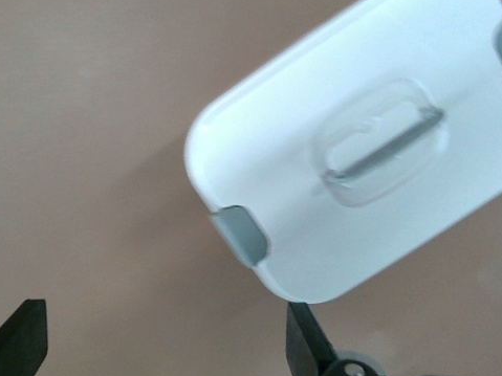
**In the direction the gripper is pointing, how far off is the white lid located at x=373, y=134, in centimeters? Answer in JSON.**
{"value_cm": 22.5}

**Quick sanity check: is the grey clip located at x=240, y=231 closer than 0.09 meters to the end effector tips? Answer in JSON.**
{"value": false}

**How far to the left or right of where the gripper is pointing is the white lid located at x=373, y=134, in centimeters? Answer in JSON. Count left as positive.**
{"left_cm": -18.0}

